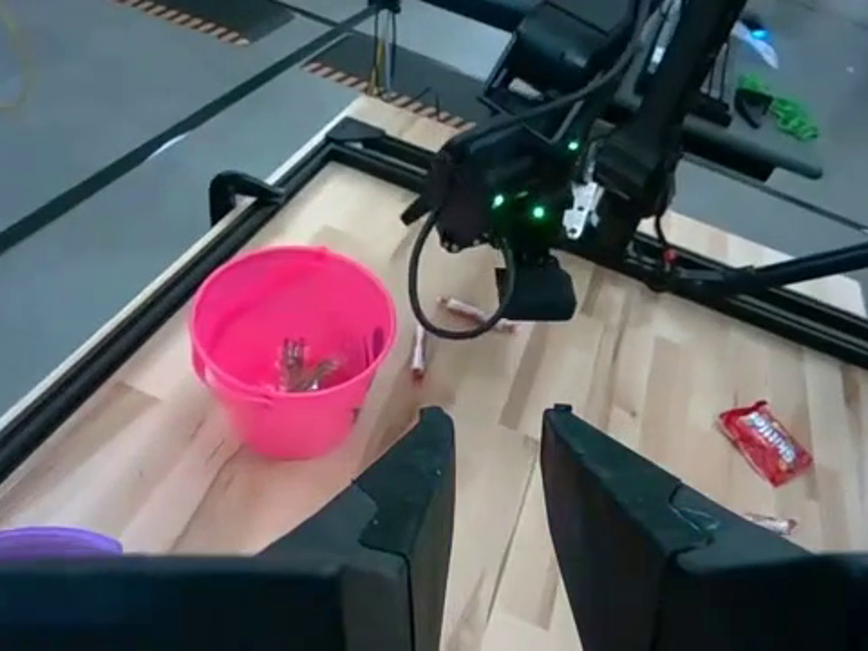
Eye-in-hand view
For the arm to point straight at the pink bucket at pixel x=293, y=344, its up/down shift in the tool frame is 13.6 centimetres down.
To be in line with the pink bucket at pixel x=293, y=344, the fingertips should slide 14.9 centimetres left.
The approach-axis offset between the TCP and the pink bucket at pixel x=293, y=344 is 39.5 centimetres.
